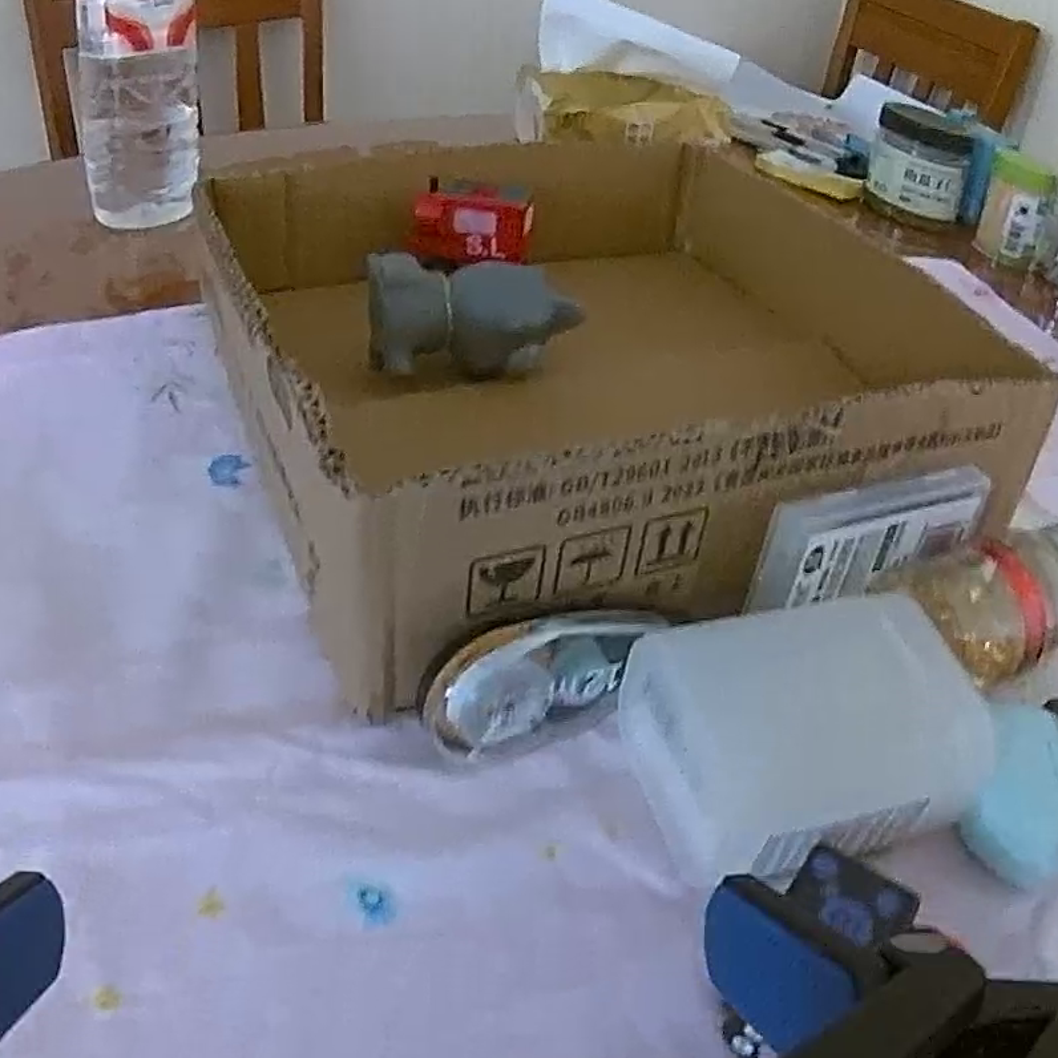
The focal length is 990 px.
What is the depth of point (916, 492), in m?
0.256
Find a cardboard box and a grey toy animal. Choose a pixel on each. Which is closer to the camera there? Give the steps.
Cardboard box: at (754, 358), depth: about 37.1 cm
Grey toy animal: at (496, 317), depth: about 32.6 cm
Depths: 32.6 < 37.1
Closer to the camera: grey toy animal
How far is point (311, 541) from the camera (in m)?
0.255
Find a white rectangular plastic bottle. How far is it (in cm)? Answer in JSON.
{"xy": [783, 730], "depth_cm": 21.3}
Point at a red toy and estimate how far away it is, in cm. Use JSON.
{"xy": [465, 219], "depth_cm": 38.5}
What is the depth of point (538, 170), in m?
0.417
